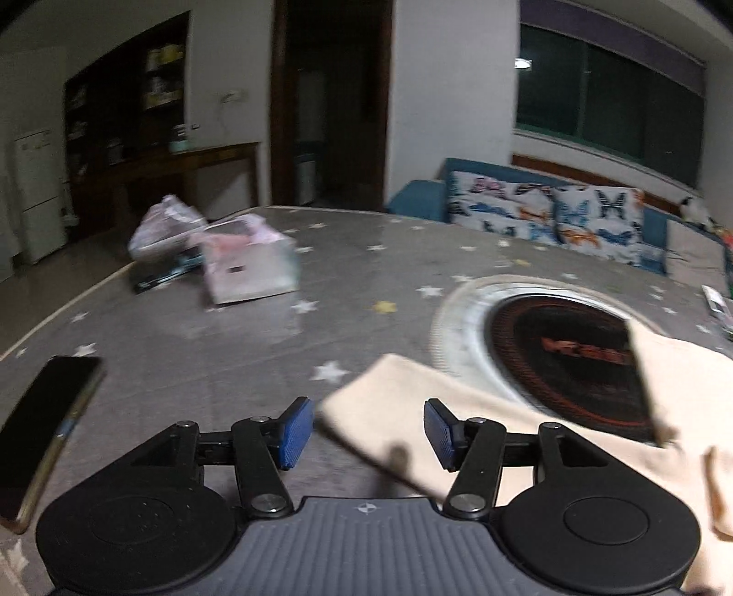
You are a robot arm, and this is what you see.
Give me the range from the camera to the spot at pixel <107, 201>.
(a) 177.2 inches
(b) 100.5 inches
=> b
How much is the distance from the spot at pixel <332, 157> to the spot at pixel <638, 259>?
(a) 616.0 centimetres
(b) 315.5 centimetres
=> b
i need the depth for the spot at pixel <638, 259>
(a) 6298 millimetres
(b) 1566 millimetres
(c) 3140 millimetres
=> b
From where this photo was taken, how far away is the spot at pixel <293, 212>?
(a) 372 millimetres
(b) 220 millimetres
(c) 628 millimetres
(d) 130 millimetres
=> c
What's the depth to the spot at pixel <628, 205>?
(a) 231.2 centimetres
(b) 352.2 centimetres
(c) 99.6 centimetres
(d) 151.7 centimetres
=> d
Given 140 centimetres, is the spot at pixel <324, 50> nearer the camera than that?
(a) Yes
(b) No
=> b
